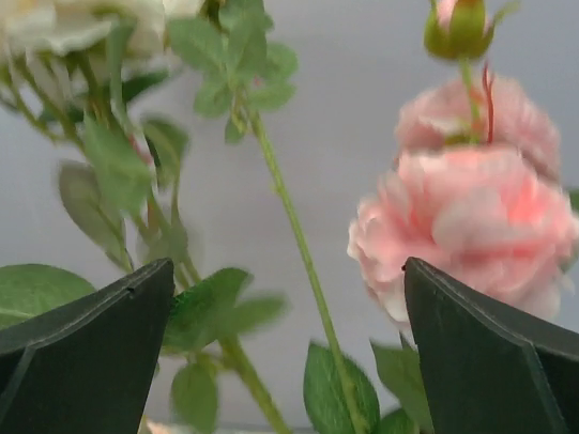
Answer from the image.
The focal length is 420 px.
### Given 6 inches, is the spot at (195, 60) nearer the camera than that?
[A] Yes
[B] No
B

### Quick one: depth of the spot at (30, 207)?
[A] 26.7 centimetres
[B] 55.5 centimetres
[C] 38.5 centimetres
B

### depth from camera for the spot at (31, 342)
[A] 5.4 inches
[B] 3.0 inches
B

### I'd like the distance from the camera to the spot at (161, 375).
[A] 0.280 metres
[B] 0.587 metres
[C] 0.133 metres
B

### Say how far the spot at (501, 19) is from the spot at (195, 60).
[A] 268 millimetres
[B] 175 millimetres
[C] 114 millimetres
A

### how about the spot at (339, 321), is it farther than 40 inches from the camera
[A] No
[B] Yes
A

